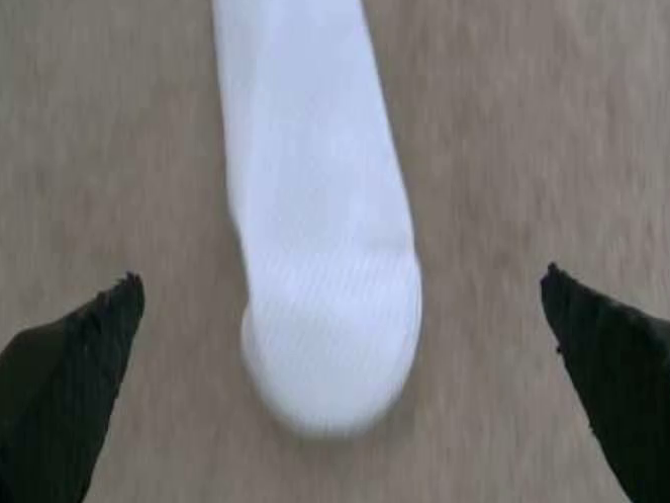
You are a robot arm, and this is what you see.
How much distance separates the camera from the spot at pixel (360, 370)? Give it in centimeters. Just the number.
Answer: 24.4
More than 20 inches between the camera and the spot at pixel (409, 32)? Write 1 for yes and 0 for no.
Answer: 0
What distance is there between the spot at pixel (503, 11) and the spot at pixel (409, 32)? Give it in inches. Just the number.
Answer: 2.3
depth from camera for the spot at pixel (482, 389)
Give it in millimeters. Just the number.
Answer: 284
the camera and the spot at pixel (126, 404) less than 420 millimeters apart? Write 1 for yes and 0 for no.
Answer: 1
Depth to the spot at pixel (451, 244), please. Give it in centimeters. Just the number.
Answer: 28.9
